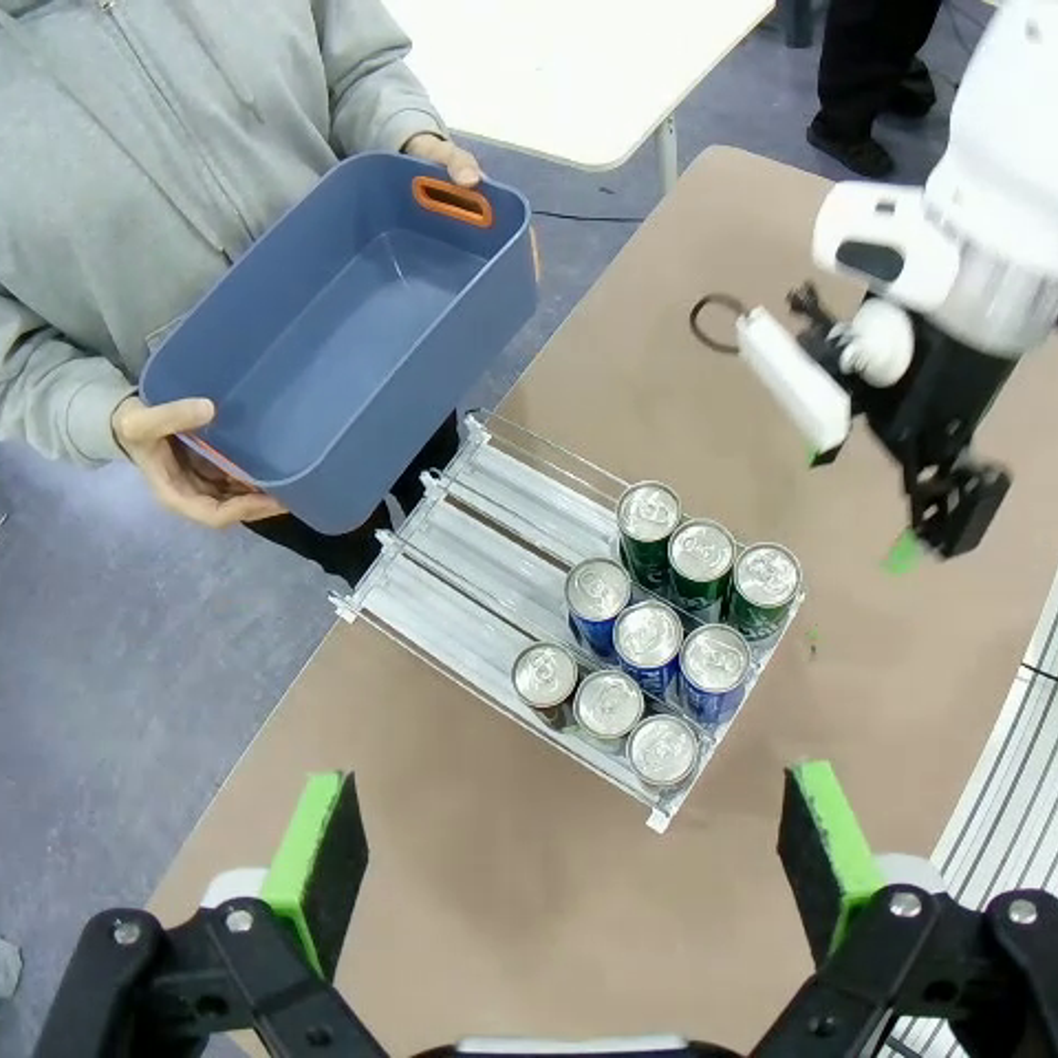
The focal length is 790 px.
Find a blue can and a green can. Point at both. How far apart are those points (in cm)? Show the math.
Blue can: at (646, 629), depth ≈ 57.8 cm
Green can: at (770, 571), depth ≈ 58.3 cm
Difference across the image ≈ 10.3 cm
Depth difference = 58.3 − 57.8 = 0.5 cm
Total distance = √(difference across the image² + depth difference²) = √(10.3² + 0.5²) = 10.3 cm
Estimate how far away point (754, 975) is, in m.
0.59
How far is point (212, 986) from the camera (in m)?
0.09
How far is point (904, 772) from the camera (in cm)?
64.1
